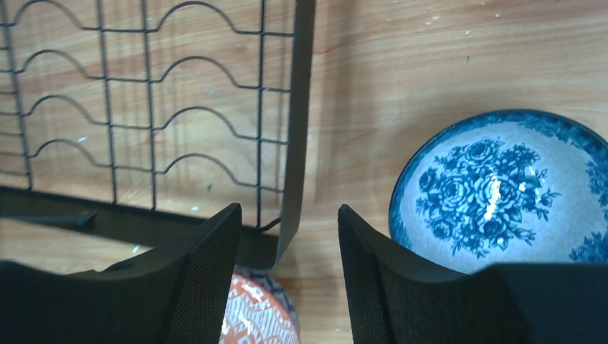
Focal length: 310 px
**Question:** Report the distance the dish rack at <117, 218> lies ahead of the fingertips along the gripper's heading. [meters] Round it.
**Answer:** 0.04 meters more.

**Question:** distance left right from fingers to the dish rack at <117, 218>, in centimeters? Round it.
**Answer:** Maybe 13 centimeters left.

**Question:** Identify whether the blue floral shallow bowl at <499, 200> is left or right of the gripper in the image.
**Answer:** Right, no doubt.

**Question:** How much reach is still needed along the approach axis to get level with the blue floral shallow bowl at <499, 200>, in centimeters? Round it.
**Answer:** Approximately 4 centimeters.

